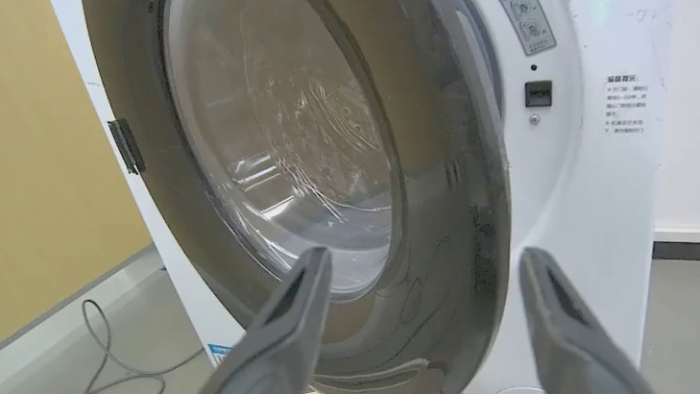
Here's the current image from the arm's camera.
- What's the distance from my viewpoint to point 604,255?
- Depth: 408 mm.
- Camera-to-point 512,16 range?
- I'd estimate 379 mm.
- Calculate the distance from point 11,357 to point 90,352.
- The distance is about 148 mm.
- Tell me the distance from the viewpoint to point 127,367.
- 991 mm or so.
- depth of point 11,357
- It's 1040 mm away.
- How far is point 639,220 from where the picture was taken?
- 379 mm from the camera.
